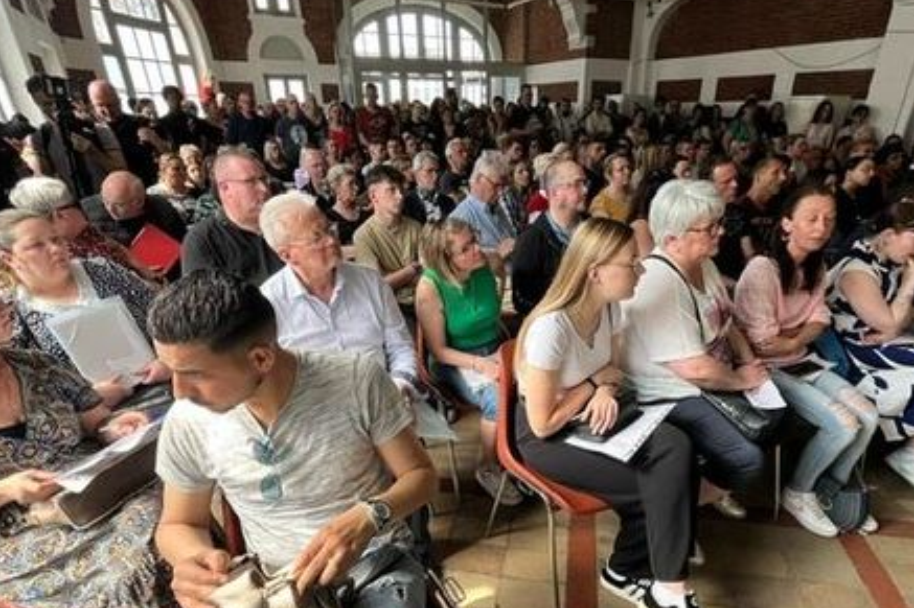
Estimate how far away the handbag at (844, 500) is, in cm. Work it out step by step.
Opposite edges: (853, 475), (853, 532)
Real size ≈ 23.4 cm
Size in the image = 532 - 475 = 57 px
Focal length ≈ 530 px
Distance from the camera = focal length × real size / size in the image = 530 × 23.4 / 57 = 217.6 cm
